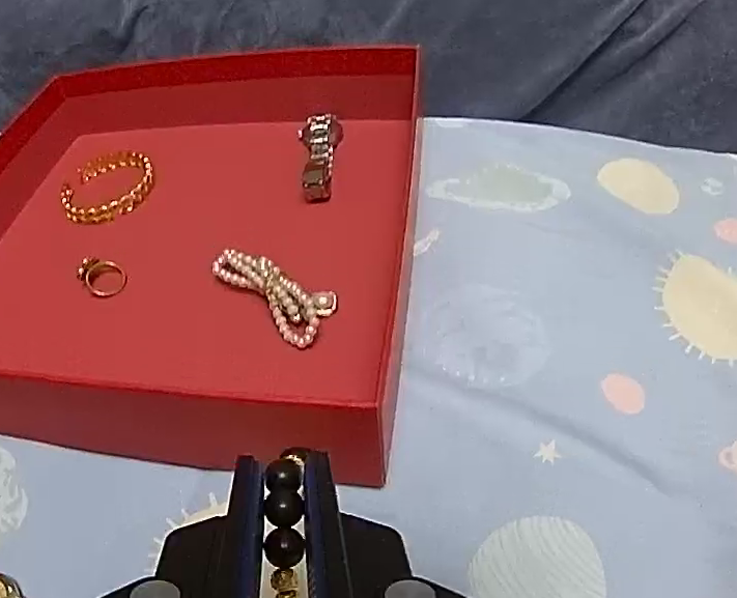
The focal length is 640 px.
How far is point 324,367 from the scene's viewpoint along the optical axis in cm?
25.3

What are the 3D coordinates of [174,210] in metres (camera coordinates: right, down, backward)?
(-0.104, -0.048, -0.334)

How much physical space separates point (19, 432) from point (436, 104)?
65.0 centimetres

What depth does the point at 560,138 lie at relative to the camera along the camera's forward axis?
35.5 cm

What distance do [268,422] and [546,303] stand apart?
0.139 meters

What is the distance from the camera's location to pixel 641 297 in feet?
0.889

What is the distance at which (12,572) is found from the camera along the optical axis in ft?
0.635

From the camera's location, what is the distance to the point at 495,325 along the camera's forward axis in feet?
0.859

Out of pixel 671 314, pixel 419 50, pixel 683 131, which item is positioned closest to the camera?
pixel 671 314

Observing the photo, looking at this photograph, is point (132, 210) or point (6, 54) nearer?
point (132, 210)

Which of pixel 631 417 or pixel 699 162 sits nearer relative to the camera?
pixel 631 417

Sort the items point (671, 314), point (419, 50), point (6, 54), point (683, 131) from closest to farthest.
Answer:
point (671, 314)
point (419, 50)
point (683, 131)
point (6, 54)

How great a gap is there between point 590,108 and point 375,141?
19.14 inches

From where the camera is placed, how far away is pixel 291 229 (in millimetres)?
313

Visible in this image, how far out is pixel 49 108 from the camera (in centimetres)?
36.7

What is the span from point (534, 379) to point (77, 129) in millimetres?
340

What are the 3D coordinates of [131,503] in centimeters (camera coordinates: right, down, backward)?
(-8.6, 7.6, -21.6)

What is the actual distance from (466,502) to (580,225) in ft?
0.516

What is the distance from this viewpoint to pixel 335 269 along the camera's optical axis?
0.291 m

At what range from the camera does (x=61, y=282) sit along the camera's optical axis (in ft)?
0.985

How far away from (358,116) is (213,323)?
17.0cm

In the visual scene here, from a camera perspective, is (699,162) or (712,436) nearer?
(712,436)

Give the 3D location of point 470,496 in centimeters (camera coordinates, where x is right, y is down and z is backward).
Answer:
(3.6, 6.8, -21.3)
